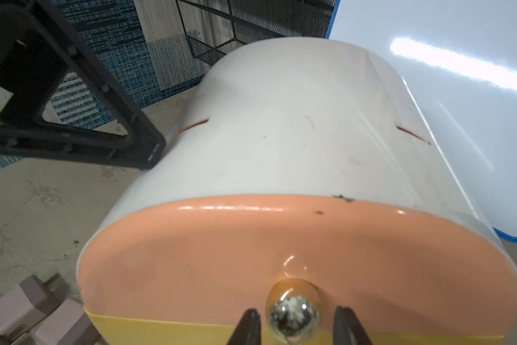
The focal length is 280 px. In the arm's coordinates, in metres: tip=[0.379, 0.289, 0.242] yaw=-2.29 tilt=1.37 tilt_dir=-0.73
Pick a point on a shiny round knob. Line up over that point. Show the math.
Shiny round knob: pixel (292, 300)
Going straight down, the gripper lands at: (299, 326)
Offset right in the picture ≈ -0.003 m
Offset up in the picture ≈ 0.007 m
Picture right, in the arm's axes = (cos(yaw), sin(yaw)) = (cos(-2.29), sin(-2.29)) = (-0.659, -0.752)
Picture up, in the arm's axes = (-sin(yaw), cos(yaw)) = (0.752, -0.659)
Move = offset right × picture right + offset up × picture up = -0.003 × (-0.659, -0.752) + 0.007 × (0.752, -0.659) = (0.007, -0.002) m
Target = tip + move = (0.379, 0.289) + (0.007, -0.002) = (0.386, 0.287) m
Distance to move = √(0.007² + (-0.002)²) = 0.007 m
Already lined up (within 0.02 m)? 0.007 < 0.02, so yes
